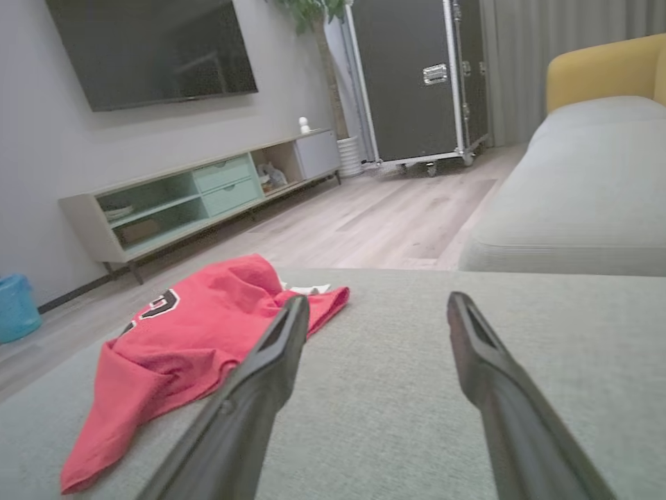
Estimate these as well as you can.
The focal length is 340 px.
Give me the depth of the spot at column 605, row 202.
Along the camera's viewing axis, the spot at column 605, row 202 is 0.51 m out.
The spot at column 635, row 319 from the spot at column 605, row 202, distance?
As the crow flies, the spot at column 635, row 319 to the spot at column 605, row 202 is 0.36 m.
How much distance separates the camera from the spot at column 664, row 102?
The camera's distance to the spot at column 664, row 102 comes out to 1.53 m.
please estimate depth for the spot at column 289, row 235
Measured from the camera, the spot at column 289, row 235 is 2.08 m away.
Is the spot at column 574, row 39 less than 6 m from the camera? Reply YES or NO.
YES
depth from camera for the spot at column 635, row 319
In camera coordinates, the spot at column 635, row 319 has a depth of 0.24 m.
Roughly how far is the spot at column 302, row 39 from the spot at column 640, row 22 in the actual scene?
Taking depth into account, the spot at column 302, row 39 and the spot at column 640, row 22 are 2.72 m apart.
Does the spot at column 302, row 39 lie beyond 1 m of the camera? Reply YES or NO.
YES
